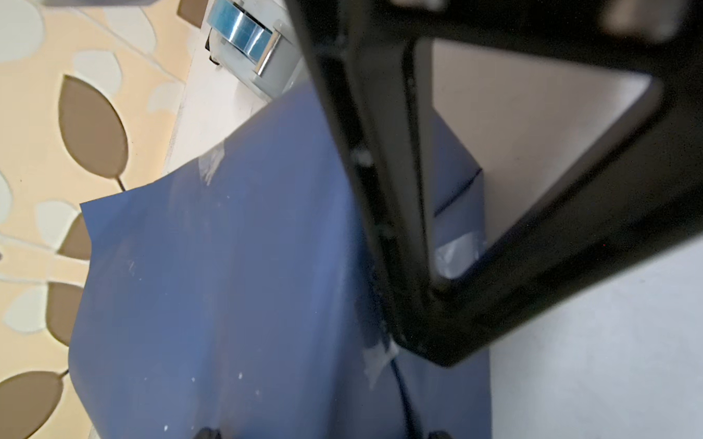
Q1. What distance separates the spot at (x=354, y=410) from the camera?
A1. ~0.076 m

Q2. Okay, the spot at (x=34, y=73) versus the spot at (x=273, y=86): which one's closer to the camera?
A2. The spot at (x=273, y=86)

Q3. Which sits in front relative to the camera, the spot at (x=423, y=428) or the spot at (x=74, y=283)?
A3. The spot at (x=423, y=428)

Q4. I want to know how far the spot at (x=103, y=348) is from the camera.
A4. ~0.164 m

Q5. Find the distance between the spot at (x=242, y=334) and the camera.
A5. ~0.095 m

